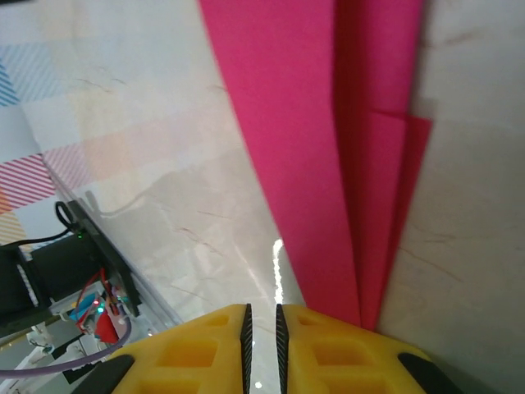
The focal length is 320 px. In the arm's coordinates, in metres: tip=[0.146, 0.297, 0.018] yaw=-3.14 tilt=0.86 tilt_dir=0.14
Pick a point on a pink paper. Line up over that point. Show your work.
Pink paper: pixel (272, 45)
Where the gripper would land: (288, 301)
Error right in the picture ≈ -0.005 m
Error up in the picture ≈ 0.071 m
Picture right, in the arm's axes = (cos(yaw), sin(yaw)) = (cos(-3.14), sin(-3.14)) = (-1.000, -0.002)
Picture up, in the arm's axes = (-sin(yaw), cos(yaw)) = (0.002, -1.000)
Move = error right × picture right + error up × picture up = -0.005 × (-1.000, -0.002) + 0.071 × (0.002, -1.000) = (0.005, -0.071) m
New position = tip + move = (0.146, 0.297) + (0.005, -0.071) = (0.151, 0.226) m
Distance to move = √(0.005² + (-0.071)²) = 0.071 m
Already lined up (within 0.02 m)? 0.071 ≥ 0.02, so no
